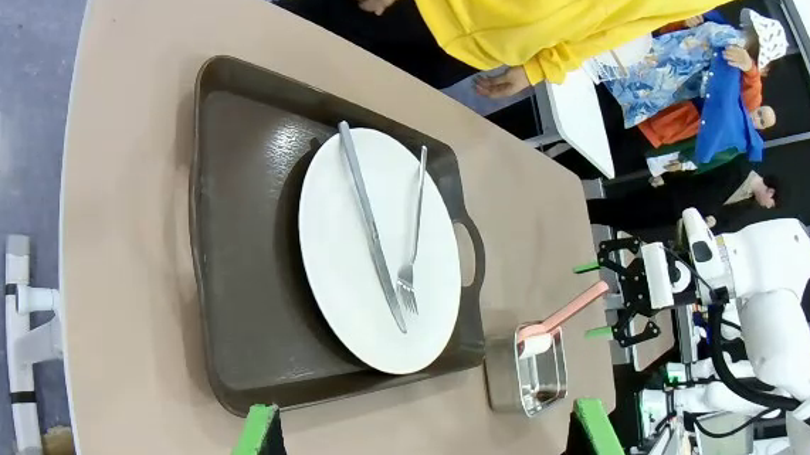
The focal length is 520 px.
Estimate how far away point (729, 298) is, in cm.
58.7
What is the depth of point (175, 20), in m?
0.37
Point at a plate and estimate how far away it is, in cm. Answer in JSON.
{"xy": [339, 268], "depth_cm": 46.7}
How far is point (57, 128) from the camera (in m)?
1.01
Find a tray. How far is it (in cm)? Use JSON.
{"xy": [273, 350], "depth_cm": 40.8}
